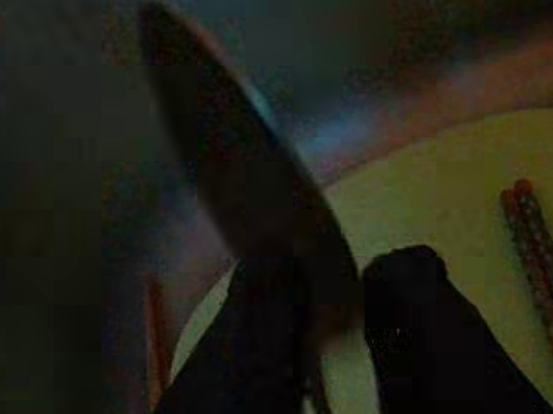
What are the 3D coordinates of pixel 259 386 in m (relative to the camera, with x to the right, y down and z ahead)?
(-0.002, 0.020, 0.067)

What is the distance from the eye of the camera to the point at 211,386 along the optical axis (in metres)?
0.068

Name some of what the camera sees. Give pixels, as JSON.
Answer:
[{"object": "spoon", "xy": [239, 181]}]

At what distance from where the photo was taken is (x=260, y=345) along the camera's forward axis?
0.073 m

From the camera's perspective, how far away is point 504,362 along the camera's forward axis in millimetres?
71

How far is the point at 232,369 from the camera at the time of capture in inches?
2.72

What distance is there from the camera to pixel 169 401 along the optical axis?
0.228 ft

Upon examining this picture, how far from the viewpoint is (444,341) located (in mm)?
73

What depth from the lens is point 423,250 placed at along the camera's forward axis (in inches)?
3.87

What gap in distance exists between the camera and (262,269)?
0.087 metres
